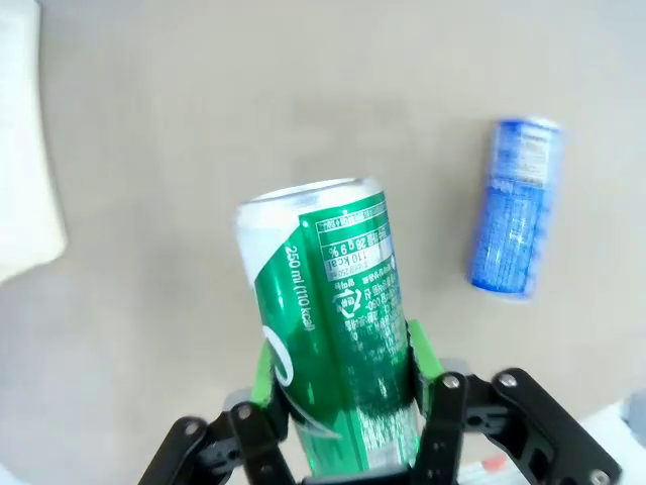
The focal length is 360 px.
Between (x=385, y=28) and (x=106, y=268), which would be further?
(x=106, y=268)

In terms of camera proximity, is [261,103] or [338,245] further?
[261,103]

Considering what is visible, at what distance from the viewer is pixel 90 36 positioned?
217mm

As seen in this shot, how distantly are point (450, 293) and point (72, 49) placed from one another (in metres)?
0.394

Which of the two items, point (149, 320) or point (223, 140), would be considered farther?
point (149, 320)

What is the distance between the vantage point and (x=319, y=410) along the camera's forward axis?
114 millimetres

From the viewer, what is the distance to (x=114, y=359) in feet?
0.988

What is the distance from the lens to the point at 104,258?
27.4 cm

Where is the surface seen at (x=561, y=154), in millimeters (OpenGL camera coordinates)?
(206, 93, -270)

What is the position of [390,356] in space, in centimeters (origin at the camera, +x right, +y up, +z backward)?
(1.9, -3.1, -11.4)

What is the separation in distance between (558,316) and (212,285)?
330 millimetres

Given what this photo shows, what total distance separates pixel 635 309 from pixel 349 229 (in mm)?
429

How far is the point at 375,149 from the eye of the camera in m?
0.262

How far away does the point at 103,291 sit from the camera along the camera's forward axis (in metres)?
0.282

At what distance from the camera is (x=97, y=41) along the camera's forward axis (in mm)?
220

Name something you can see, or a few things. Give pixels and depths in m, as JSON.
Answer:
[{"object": "green can", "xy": [333, 334], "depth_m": 0.107}]

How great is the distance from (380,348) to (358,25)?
236mm

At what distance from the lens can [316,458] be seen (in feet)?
0.397
